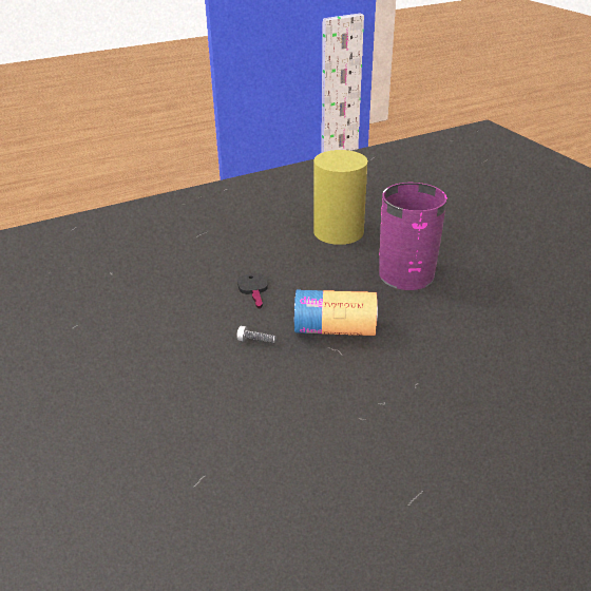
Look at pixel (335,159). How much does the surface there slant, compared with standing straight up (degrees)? 90°.
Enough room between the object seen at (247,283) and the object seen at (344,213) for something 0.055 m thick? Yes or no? Yes.
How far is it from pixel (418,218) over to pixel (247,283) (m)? 0.152 m.
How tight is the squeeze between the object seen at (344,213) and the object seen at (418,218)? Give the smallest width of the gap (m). 0.044 m.
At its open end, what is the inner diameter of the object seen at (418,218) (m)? 0.048 m.
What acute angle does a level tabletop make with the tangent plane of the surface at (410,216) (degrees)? 89°.
